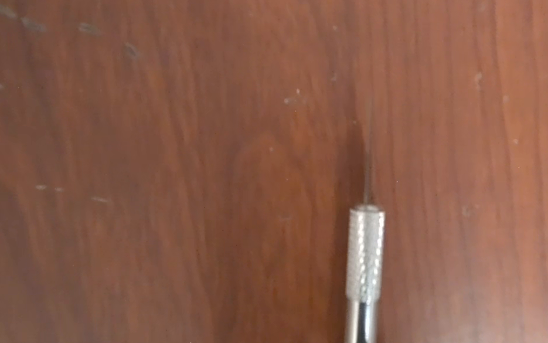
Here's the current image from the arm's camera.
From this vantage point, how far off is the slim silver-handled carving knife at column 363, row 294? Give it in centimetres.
8.9 centimetres.
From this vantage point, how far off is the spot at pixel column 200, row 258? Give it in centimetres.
10.3 centimetres.
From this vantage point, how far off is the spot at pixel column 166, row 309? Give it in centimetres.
10.6 centimetres.
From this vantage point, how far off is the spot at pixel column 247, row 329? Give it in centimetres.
10.3 centimetres.
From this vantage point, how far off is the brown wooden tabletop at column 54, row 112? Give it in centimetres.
10.5 centimetres.
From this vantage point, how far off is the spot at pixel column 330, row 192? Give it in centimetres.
9.6 centimetres.
